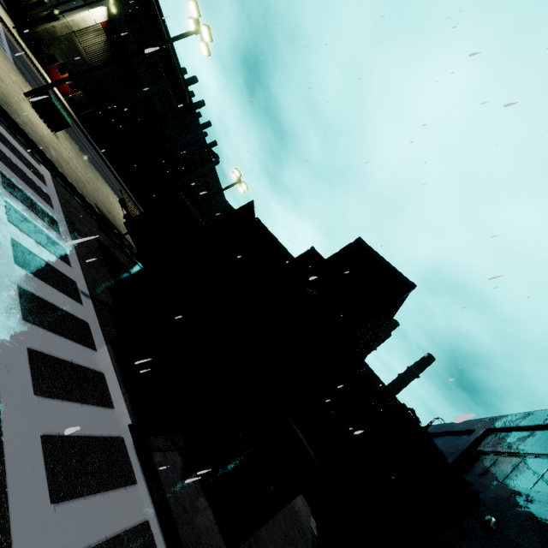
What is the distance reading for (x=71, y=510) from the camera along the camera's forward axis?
334 cm

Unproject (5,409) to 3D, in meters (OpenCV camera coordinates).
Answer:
(-3.25, 1.65, 3.32)

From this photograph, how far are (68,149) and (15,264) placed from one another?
47.3ft

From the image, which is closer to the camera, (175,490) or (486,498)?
(175,490)

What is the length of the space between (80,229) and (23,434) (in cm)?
880

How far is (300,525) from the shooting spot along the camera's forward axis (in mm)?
13734

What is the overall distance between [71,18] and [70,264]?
37320mm

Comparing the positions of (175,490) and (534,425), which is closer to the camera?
(175,490)

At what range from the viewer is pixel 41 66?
98.1 feet

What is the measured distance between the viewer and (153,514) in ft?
15.3

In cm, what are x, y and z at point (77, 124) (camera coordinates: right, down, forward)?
(-2247, -1708, 3133)

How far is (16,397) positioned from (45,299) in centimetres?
251

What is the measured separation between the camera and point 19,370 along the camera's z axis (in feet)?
12.6

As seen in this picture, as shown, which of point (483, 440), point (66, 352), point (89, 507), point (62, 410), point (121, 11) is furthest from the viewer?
point (121, 11)

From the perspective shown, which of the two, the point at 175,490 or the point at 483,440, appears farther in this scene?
the point at 483,440

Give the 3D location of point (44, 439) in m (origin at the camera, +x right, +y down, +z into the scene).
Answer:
(-2.99, 2.16, 3.57)

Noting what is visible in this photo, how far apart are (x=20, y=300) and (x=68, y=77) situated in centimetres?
1506

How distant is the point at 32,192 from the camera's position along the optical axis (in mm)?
8008

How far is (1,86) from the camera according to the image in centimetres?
1059

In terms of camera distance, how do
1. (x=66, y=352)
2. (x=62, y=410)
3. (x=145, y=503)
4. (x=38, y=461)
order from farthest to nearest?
(x=66, y=352)
(x=145, y=503)
(x=62, y=410)
(x=38, y=461)

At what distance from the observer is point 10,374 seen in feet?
12.1

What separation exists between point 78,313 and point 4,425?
351 cm

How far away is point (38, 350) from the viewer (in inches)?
175
